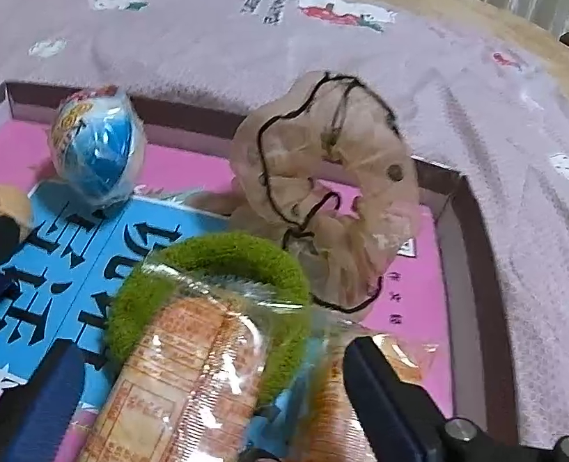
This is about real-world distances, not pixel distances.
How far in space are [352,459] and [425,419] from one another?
0.048 metres

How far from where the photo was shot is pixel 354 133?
0.629 feet

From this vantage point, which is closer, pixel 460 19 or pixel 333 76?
pixel 333 76

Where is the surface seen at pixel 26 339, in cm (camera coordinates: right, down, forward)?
(-10.4, 4.5, 14.9)

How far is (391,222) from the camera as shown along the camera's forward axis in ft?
0.589

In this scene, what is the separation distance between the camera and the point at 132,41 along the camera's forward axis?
0.344 metres

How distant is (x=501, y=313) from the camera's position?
17.4 centimetres

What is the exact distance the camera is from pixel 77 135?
176 mm

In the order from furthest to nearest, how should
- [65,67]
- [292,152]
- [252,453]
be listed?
1. [65,67]
2. [292,152]
3. [252,453]

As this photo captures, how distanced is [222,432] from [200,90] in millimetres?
242

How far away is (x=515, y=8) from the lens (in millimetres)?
1999

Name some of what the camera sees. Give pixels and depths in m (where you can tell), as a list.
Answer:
- beige sheer scrunchie [325, 189]: 0.193 m
- blue surprise egg [98, 154]: 0.177 m
- green hair tie [213, 280]

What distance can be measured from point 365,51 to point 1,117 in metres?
0.346

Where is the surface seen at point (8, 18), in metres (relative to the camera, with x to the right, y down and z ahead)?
(-0.302, -0.246, 0.365)

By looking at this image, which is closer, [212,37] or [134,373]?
[134,373]

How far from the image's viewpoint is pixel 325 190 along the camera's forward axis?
193mm

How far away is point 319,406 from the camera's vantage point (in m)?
0.134

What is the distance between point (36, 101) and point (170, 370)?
0.222 metres
